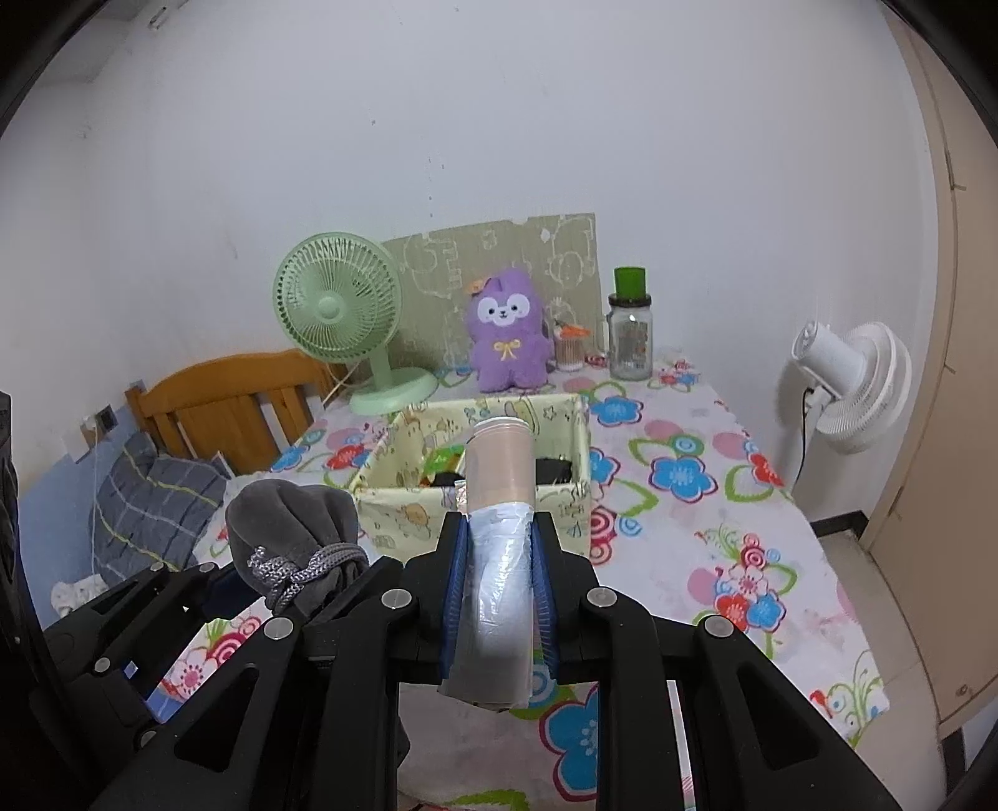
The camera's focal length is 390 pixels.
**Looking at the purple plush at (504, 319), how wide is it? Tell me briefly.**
12.7 centimeters, roughly.

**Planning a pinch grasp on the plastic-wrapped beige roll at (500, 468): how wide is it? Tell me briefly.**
Around 2.4 centimeters across.

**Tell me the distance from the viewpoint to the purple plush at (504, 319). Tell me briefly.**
The purple plush at (504, 319) sits about 62.9 centimeters away.

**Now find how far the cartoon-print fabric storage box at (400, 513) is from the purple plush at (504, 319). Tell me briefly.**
Close to 42.6 centimeters.

